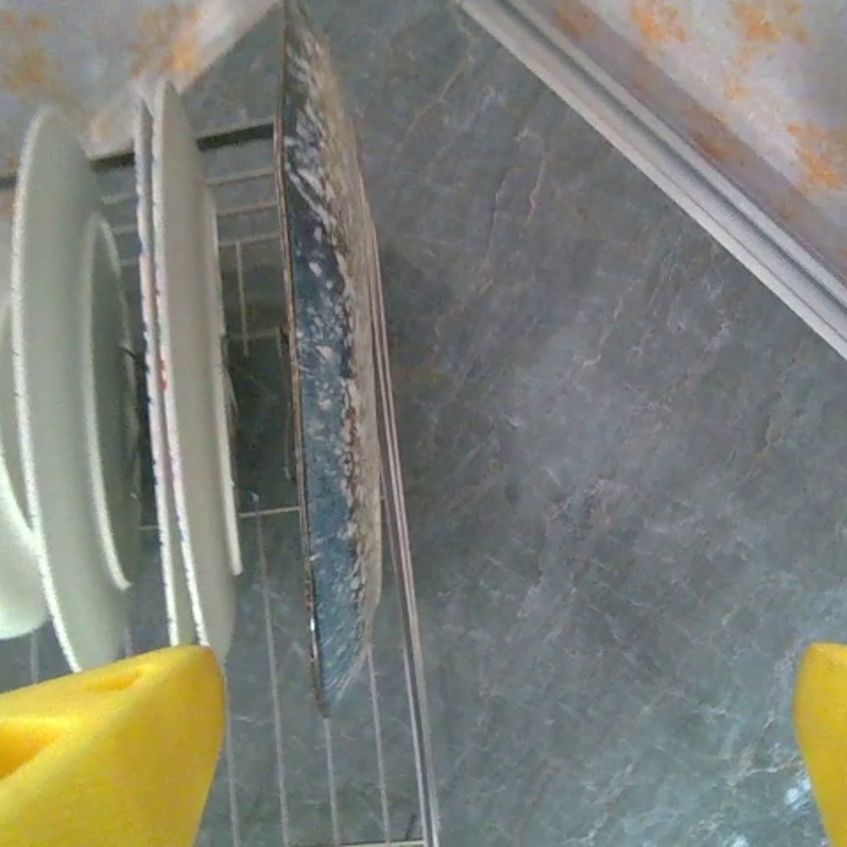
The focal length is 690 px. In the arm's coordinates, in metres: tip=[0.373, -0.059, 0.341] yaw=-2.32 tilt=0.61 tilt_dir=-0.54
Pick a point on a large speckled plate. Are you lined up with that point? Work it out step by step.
Large speckled plate: pixel (332, 406)
Going straight down, the gripper lands at: (586, 552)
Gap right in the image ≈ -0.053 m
Gap up in the image ≈ 0.049 m
Image right, in the arm's axes = (cos(yaw), sin(yaw)) = (cos(-2.32), sin(-2.32)) = (-0.681, -0.732)
Image up, in the arm's axes = (-sin(yaw), cos(yaw)) = (0.732, -0.681)
Move = gap right × image right + gap up × image up = -0.053 × (-0.681, -0.732) + 0.049 × (0.732, -0.681) = (0.072, 0.005) m
New position = tip + move = (0.373, -0.059) + (0.072, 0.005) = (0.445, -0.054) m
Length of the move = √(0.072² + 0.005²) = 0.072 m
Lined up (within 0.02 m)? 0.072 ≥ 0.02, so no
